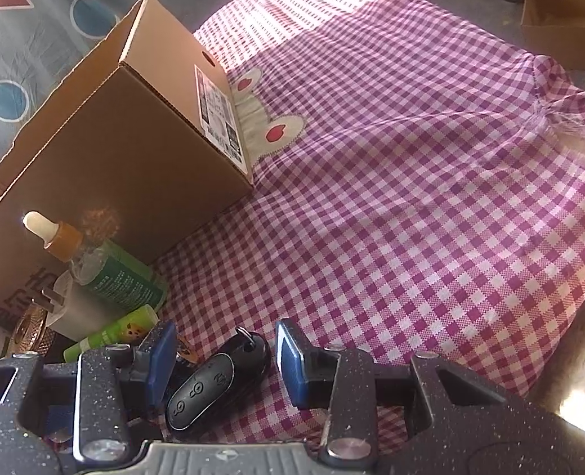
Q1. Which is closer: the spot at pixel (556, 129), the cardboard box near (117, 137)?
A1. The spot at pixel (556, 129) is closer.

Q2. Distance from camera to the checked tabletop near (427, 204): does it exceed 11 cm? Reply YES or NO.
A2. YES.

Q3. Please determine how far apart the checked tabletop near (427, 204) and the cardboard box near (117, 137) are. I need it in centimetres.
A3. Estimated: 15.7 cm.

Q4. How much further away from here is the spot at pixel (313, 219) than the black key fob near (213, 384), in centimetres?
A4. 3.8 cm farther.

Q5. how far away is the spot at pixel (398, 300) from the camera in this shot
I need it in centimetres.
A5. I'd say 15.8 cm.

